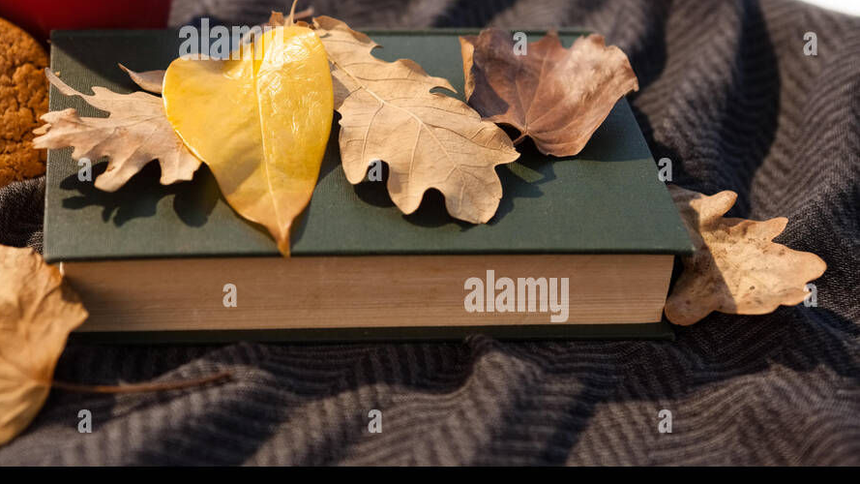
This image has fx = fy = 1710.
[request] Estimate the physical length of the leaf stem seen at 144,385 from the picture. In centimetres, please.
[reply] around 5.6 cm
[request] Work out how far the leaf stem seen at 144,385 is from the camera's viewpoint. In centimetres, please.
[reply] Depth: 52.8 cm.
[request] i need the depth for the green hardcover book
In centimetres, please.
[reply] 53.4 cm or so.
